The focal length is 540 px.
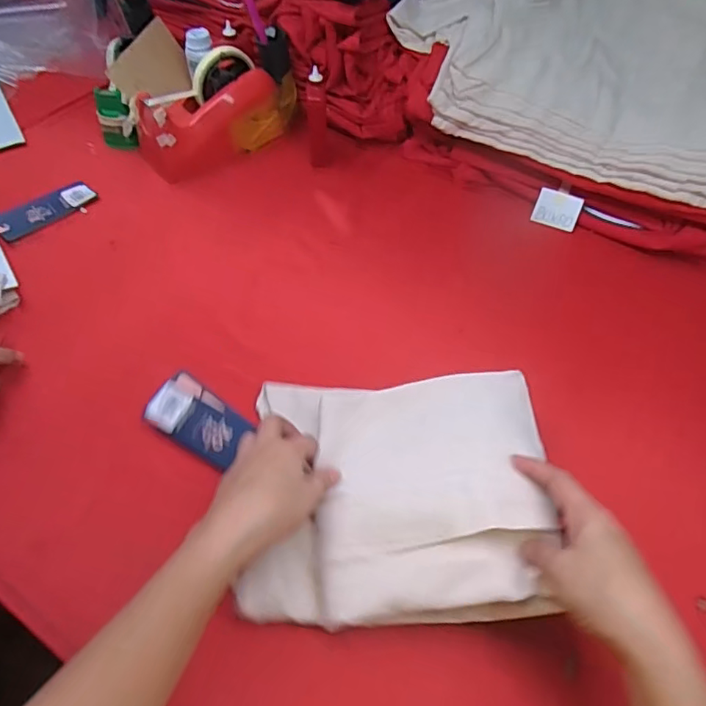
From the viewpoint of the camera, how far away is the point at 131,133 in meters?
0.701

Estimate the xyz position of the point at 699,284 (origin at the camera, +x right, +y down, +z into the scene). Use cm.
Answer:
(40.5, -8.0, 62.8)

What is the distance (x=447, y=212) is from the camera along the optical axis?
0.685 meters

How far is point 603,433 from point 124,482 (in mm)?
459

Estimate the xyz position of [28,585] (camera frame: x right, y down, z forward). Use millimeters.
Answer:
(-262, 188, 429)

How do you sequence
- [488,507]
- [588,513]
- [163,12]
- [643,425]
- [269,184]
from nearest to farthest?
[588,513]
[488,507]
[643,425]
[269,184]
[163,12]

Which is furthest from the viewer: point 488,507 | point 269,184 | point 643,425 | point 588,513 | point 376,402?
point 269,184

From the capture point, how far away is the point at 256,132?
737 mm

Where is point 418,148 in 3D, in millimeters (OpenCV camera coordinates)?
(91, -284, 749)

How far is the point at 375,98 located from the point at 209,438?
1.677ft

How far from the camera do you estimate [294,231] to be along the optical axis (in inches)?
25.91

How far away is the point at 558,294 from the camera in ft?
2.052

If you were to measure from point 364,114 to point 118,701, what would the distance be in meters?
0.712

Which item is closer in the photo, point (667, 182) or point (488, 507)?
point (488, 507)

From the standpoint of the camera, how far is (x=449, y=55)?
2.154 ft

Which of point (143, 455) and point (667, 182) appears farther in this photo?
point (667, 182)

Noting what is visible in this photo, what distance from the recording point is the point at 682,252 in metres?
0.637

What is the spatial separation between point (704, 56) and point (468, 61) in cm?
27.8

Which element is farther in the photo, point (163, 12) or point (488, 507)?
point (163, 12)

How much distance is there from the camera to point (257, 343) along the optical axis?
1.871ft

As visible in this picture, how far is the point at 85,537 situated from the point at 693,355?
0.631 m

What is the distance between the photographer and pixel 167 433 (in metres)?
0.490

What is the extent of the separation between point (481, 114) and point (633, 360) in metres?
0.337
